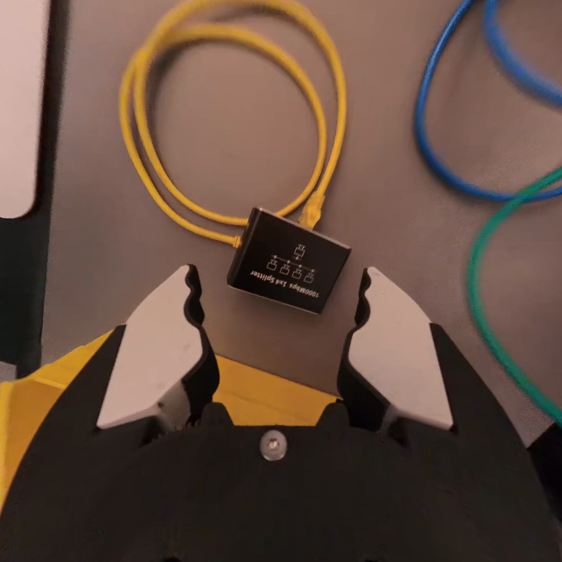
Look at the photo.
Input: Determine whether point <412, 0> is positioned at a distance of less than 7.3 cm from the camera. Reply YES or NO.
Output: NO.
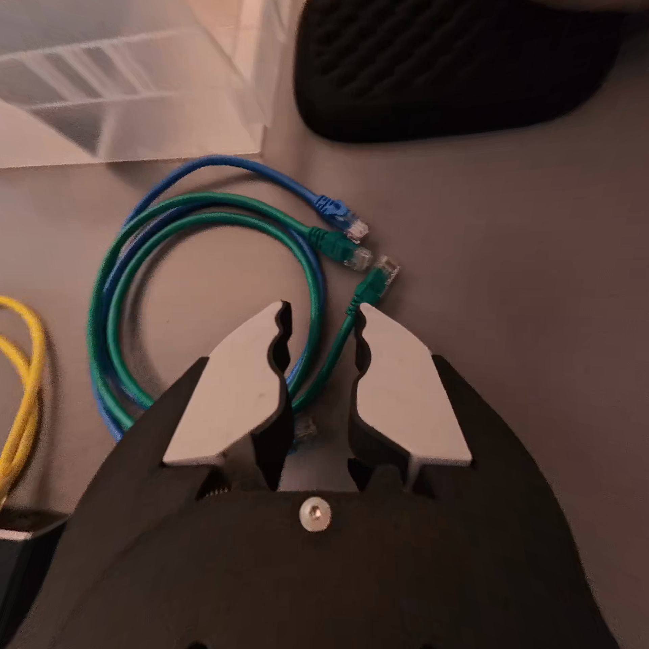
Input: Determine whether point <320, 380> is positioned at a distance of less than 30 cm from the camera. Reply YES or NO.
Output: YES.
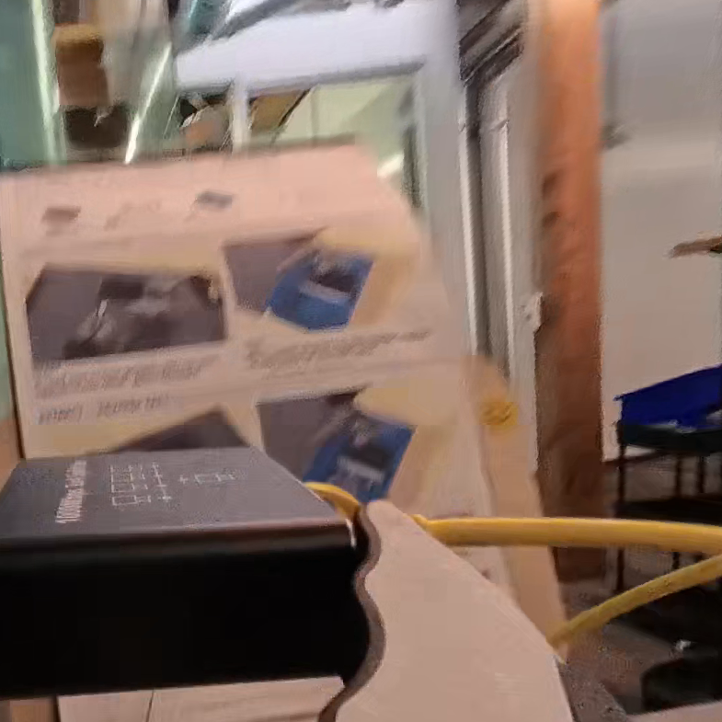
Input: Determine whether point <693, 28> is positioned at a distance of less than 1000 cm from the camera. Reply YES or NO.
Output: YES.
